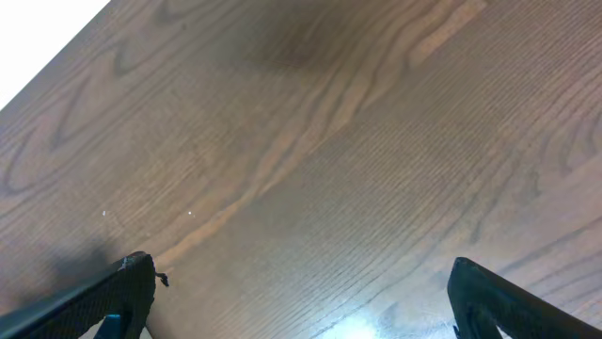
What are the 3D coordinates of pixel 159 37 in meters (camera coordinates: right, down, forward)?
(-0.184, -0.174, 0.402)

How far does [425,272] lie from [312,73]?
0.249 m

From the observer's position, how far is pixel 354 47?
0.347 meters

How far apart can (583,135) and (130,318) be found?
1.285ft

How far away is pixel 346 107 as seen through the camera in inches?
13.53

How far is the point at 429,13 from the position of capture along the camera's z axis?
0.332m

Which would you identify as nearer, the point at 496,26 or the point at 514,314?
the point at 514,314

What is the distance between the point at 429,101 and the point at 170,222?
0.334 meters

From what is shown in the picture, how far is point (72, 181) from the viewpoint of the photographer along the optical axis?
1.357 feet

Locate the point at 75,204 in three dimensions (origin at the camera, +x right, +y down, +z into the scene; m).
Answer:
(-0.302, 0.050, 0.410)

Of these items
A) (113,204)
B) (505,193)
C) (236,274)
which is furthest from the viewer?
(113,204)

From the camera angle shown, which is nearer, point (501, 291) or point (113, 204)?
point (501, 291)

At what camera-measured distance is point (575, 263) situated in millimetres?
286

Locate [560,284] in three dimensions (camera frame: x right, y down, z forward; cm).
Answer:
(24.9, 11.1, 28.7)

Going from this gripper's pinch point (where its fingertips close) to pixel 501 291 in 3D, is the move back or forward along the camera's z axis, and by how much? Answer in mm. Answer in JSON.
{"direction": "back", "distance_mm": 23}

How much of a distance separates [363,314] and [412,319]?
0.162 feet

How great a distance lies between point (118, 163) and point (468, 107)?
0.427 meters

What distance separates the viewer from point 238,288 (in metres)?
0.354

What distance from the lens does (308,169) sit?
348 mm

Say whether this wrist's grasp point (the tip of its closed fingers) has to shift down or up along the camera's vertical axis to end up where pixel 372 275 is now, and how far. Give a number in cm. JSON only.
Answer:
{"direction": "down", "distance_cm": 7.9}

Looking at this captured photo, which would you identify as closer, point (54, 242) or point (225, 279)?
point (225, 279)

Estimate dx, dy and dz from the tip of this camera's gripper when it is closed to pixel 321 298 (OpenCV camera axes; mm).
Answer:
(25, 108, 238)

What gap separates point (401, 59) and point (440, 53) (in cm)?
4.1

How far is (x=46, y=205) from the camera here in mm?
419

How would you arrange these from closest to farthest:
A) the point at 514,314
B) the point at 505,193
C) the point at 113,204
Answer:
the point at 514,314, the point at 505,193, the point at 113,204

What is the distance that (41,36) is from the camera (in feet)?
1.309

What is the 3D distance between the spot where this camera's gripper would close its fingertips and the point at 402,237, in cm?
25.4
